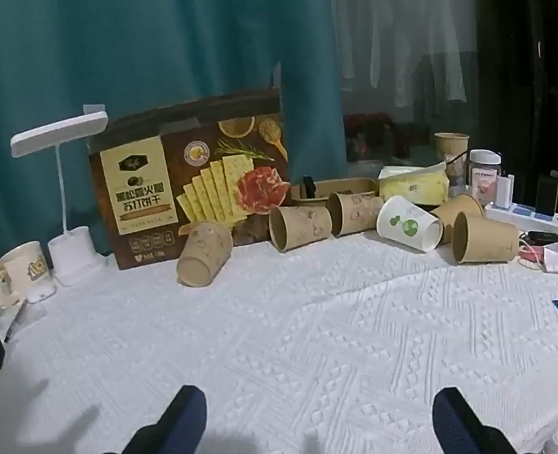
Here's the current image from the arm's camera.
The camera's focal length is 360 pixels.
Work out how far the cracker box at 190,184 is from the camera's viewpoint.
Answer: 57 cm
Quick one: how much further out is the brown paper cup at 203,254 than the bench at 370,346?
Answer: 16 cm
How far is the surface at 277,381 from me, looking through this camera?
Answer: 30 cm
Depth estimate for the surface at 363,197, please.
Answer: 58 cm
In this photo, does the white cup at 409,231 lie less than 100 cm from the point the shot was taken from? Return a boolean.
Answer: True
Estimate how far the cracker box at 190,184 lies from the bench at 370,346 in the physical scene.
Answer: 39 cm
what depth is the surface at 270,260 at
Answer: 54 cm
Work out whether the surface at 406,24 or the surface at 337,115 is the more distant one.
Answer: The surface at 406,24
